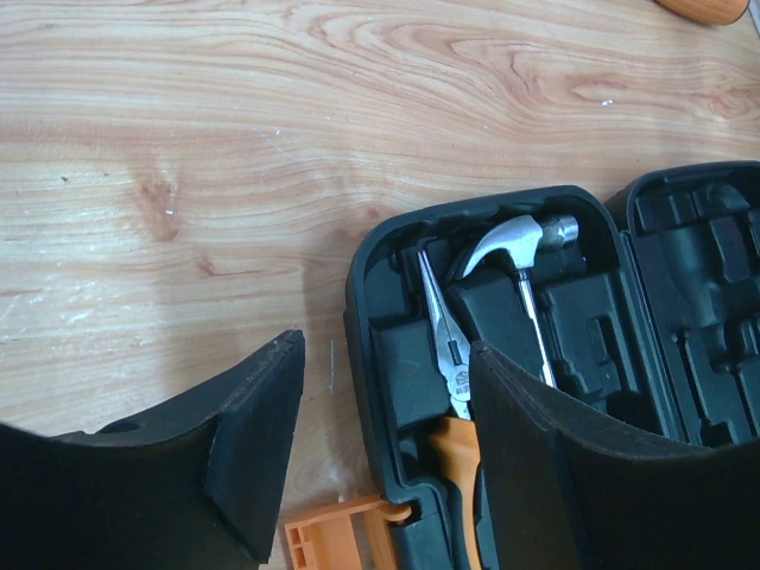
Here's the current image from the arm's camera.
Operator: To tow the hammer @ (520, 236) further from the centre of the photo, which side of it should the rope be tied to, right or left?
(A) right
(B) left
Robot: (A)
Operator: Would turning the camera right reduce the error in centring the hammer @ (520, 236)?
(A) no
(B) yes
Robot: (B)
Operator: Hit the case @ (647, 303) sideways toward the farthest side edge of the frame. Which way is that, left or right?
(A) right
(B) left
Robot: (B)
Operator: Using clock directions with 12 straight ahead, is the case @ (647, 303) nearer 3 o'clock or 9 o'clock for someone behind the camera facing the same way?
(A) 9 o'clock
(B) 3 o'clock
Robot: (B)
